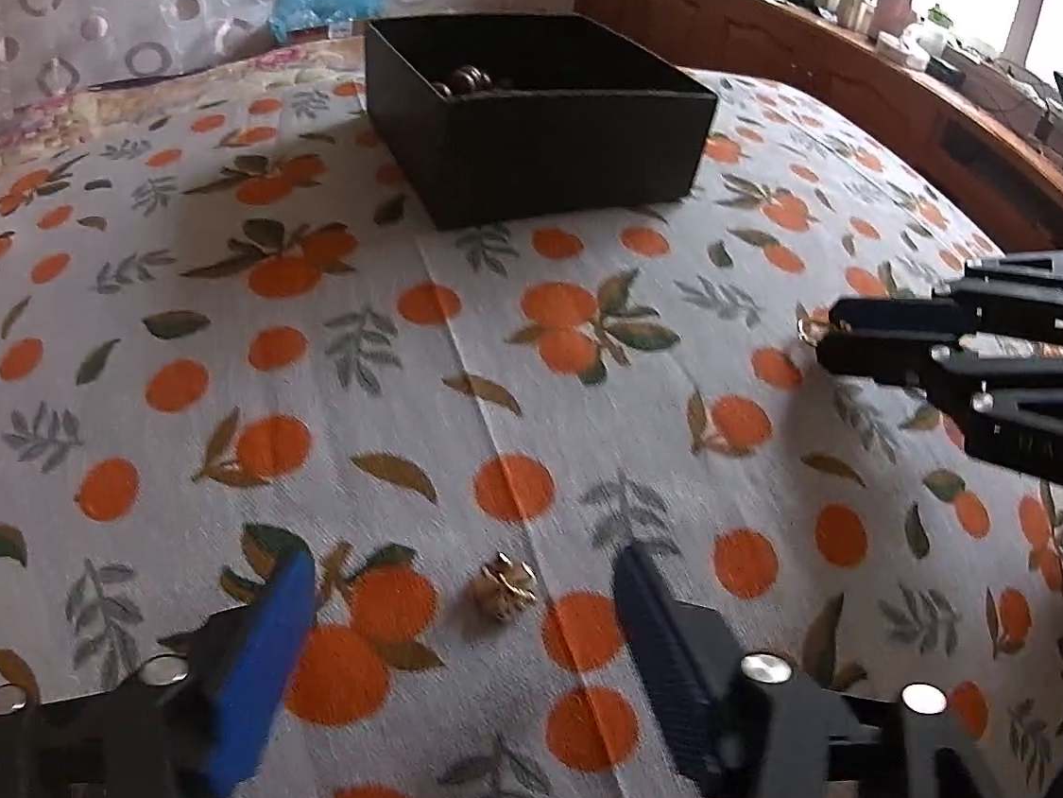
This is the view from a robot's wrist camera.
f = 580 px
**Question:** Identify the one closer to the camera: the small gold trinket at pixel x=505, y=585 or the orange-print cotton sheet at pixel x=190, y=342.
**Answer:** the small gold trinket

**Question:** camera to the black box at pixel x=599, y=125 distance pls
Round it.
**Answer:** 20 centimetres

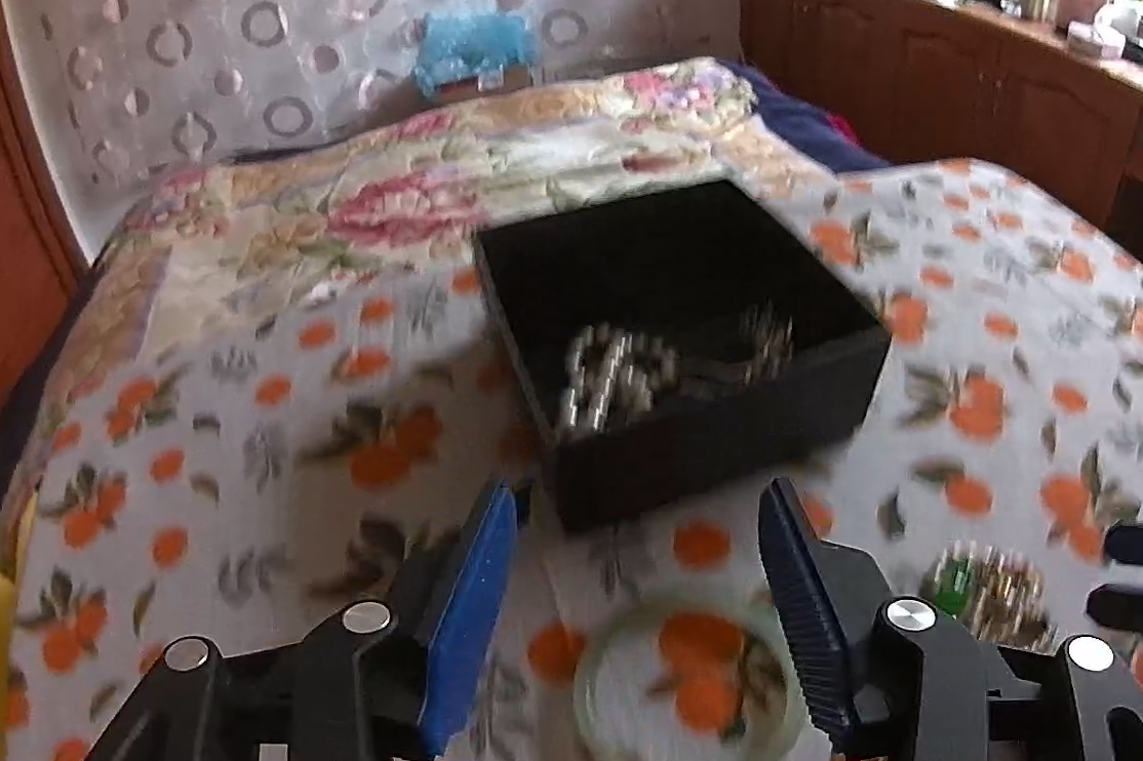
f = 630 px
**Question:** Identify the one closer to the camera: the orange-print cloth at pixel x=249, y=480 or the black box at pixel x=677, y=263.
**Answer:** the orange-print cloth

